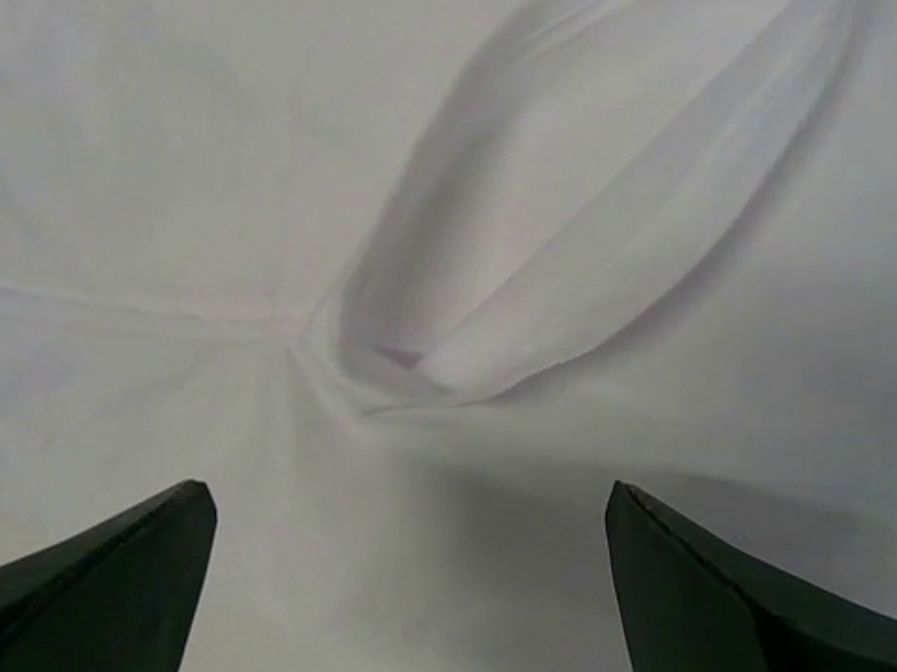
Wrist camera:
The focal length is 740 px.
- Say the depth of the white cloth located at (153, 249). Report lengths in cm. Number only.
= 25.6
- What side-to-side motion aligns the claw with the white cloth located at (153, 249), in cm?
= left by 9.5
